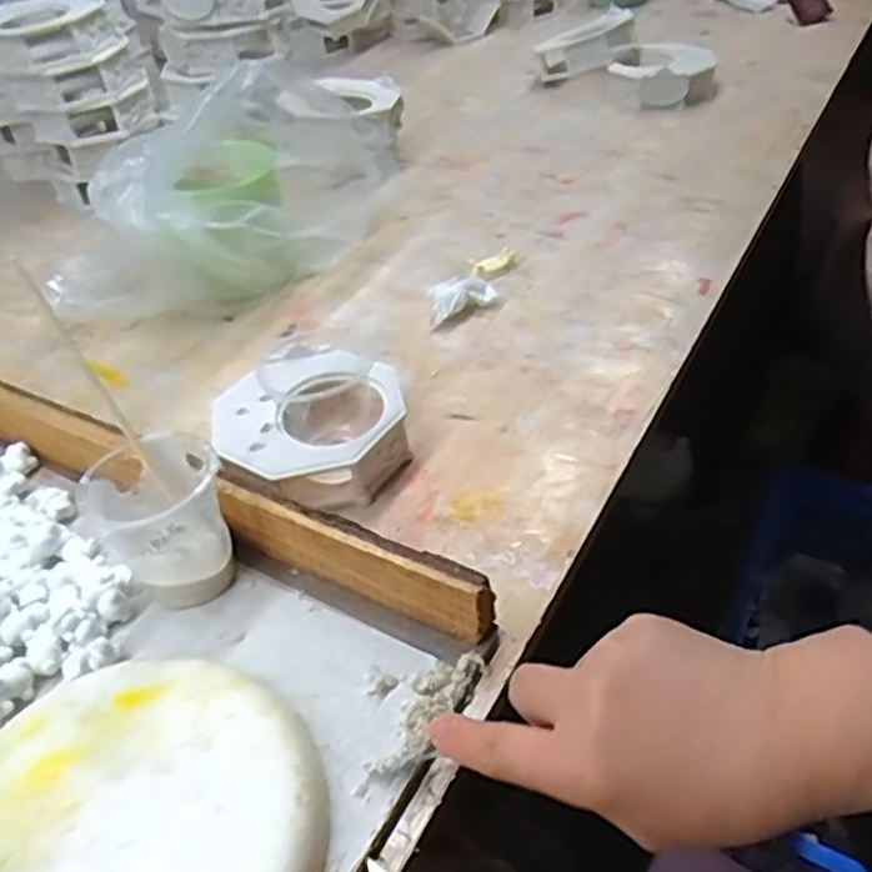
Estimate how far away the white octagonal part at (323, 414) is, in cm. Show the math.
Endpoints: (210, 424), (405, 425)
Actual size ≈ 12.2 cm
Apparent size = √((405 − 210)² + (425 − 424)²) = 195 px
Focal length ≈ 800 px
Depth = focal length × actual size ÷ apparent size = 800 × 12.2 ÷ 195 = 50.1 cm
